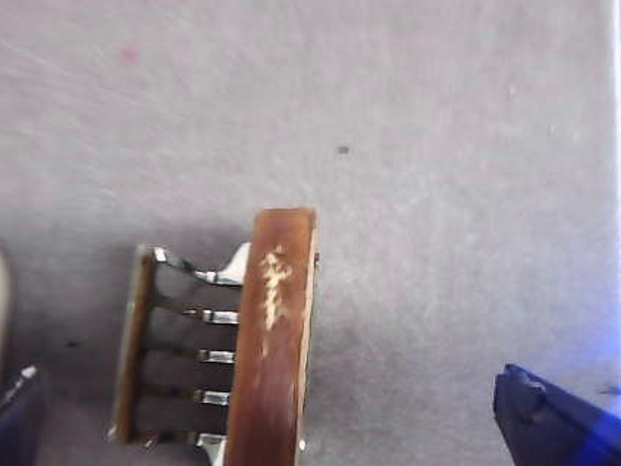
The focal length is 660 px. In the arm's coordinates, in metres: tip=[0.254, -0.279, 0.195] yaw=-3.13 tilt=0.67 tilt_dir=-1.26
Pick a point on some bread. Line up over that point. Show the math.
Bread: at (272, 388)
Spot straight below the gripper: (312, 401)
Gap right in the image ≈ -0.010 m
Gap up in the image ≈ 0.003 m
Image right, in the arm's axes = (cos(yaw), sin(yaw)) = (cos(-3.13), sin(-3.13)) = (-1.000, -0.012)
Image up, in the arm's axes = (-sin(yaw), cos(yaw)) = (0.012, -1.000)
Move = gap right · image right + gap up · image up = -0.010 · (-1.000, -0.012) + 0.003 · (0.012, -1.000) = (0.010, -0.003) m
New position = tip + move = (0.254, -0.279) + (0.010, -0.003) = (0.264, -0.282) m
Distance to move = √(0.010² + (-0.003)²) = 0.010 m
Lined up before moving (within 0.02 m)? 0.010 < 0.02, so yes
